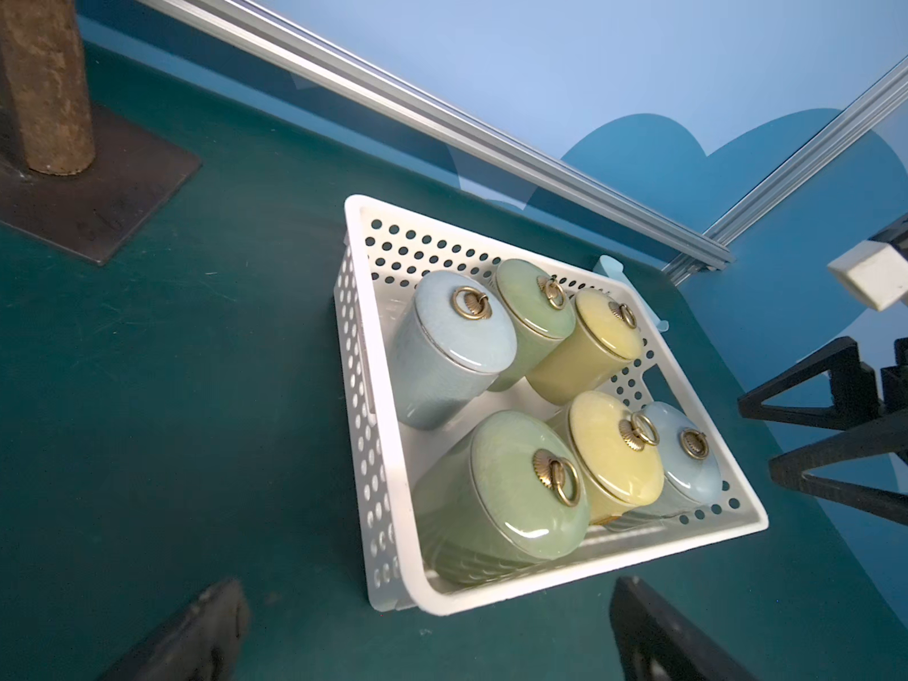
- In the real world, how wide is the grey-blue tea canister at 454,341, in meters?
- 0.069 meters.
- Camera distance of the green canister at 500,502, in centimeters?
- 18.2 centimeters.
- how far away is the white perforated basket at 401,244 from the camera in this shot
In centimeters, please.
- 30.5 centimeters.
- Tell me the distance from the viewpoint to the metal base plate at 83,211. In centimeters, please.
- 24.9 centimeters.
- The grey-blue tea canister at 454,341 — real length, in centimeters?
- 10.6 centimeters.
